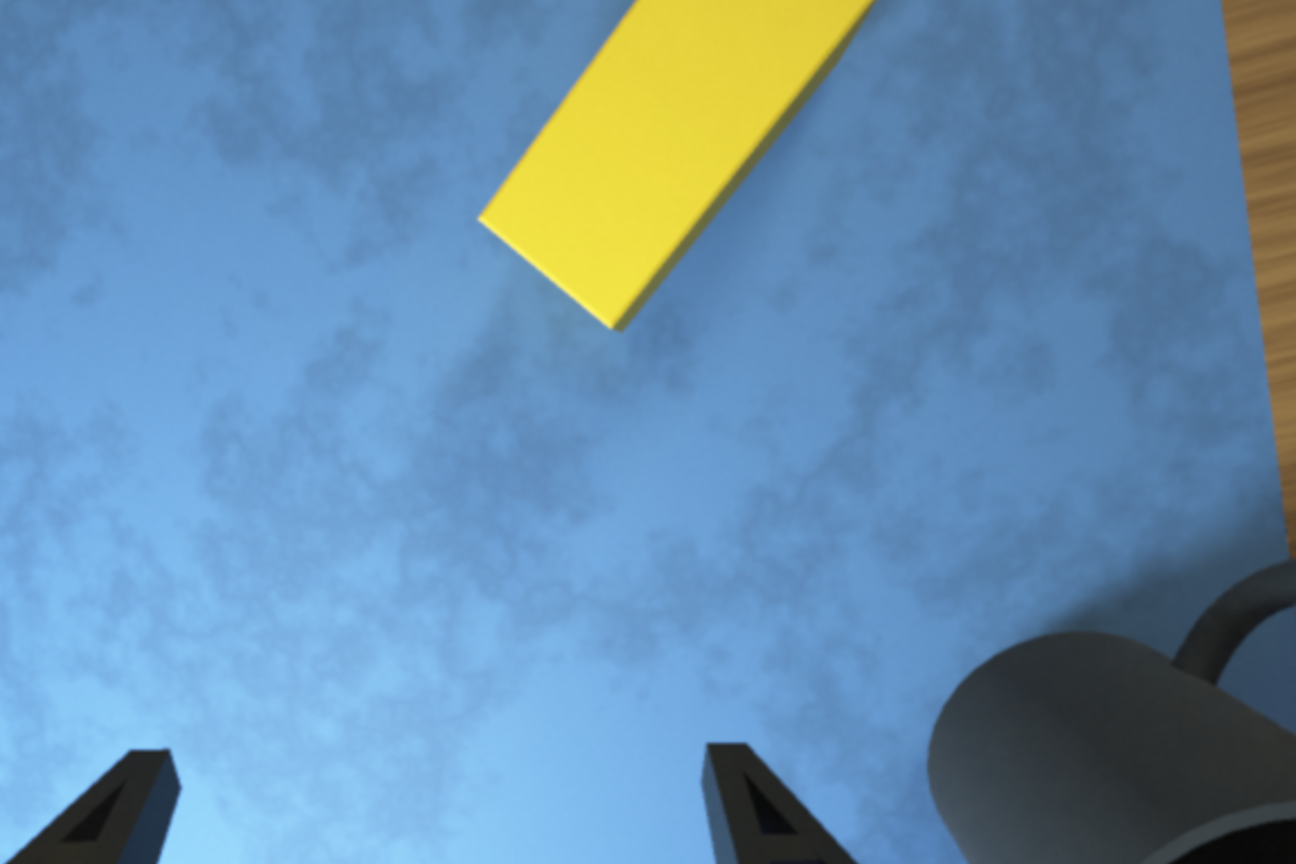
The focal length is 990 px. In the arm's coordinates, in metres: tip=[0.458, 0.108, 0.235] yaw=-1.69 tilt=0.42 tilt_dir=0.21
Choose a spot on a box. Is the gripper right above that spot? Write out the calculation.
Box: at (676, 120)
Where the gripper would land: (564, 529)
Offset right in the image: about 0.026 m
Offset up in the image: about 0.092 m
Image right, in the arm's axes = (cos(yaw), sin(yaw)) = (cos(-1.69), sin(-1.69)) = (-0.119, -0.993)
Image up, in the arm's axes = (-sin(yaw), cos(yaw)) = (0.993, -0.119)
Move = offset right * image right + offset up * image up = 0.026 * (-0.119, -0.993) + 0.092 * (0.993, -0.119) = (0.088, -0.037) m
Target = tip + move = (0.458, 0.108) + (0.088, -0.037) = (0.546, 0.071) m
Length of the move = sqrt(0.088^2 + (-0.037)^2) = 0.095 m
Lined up (within 0.02 m)? 0.095 >= 0.02, so no
